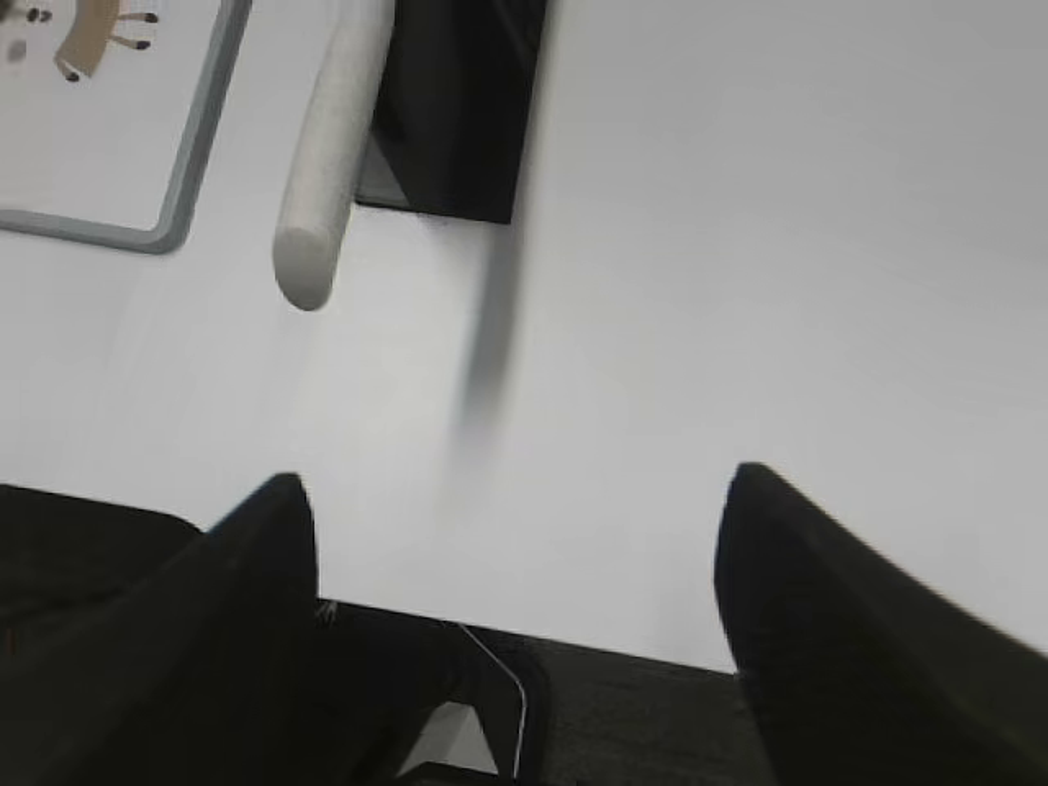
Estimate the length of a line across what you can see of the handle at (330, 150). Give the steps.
Physical size ≈ 2.0 cm
Opposite edges: (298, 142), (363, 159)
Size in pixels = √((363 − 298)² + (159 − 142)²) = 67 px
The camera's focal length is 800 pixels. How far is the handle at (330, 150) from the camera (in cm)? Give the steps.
Depth = focal length × physical size ÷ size in pixels = 800 × 2.0 ÷ 67 = 23.9 cm
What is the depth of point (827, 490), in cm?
35.7
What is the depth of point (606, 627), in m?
0.35
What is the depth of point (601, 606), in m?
0.35
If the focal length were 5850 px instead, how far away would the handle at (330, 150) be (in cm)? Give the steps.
Depth = focal length × physical size ÷ size in pixels = 5850 × 2.0 ÷ 67 = 174.6 cm
